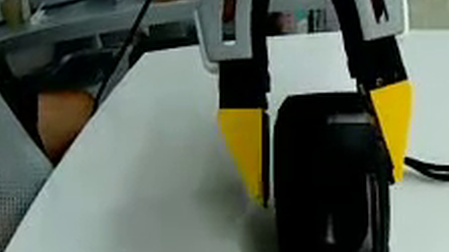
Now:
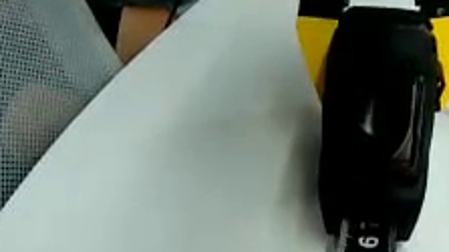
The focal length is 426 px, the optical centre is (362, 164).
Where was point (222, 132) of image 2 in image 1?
[166, 228]
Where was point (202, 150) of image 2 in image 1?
[150, 251]
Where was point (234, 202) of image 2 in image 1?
out of view
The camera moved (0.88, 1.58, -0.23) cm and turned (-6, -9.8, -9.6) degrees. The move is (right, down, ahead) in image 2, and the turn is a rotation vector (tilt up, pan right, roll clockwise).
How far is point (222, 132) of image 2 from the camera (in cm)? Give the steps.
In image 1: (166, 228)
Lens distortion: too large to triangulate
Estimated depth ~ 24.4 cm
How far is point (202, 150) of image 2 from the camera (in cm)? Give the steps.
In image 1: (150, 251)
Lens distortion: too large to triangulate
Estimated depth ~ 23.1 cm
